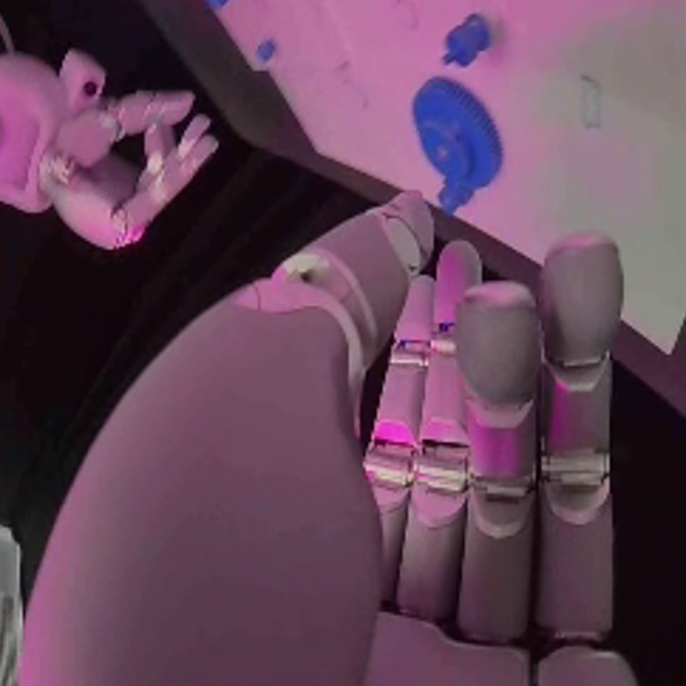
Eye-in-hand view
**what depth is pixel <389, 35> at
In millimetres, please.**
209 millimetres.

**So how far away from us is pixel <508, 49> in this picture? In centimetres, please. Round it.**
It's 15 centimetres away.

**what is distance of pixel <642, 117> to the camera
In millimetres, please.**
Close to 119 millimetres.

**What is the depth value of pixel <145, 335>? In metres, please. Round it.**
That's 1.20 metres.

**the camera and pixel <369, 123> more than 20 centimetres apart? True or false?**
True

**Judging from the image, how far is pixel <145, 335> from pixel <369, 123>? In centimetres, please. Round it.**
About 113 centimetres, straight-line.

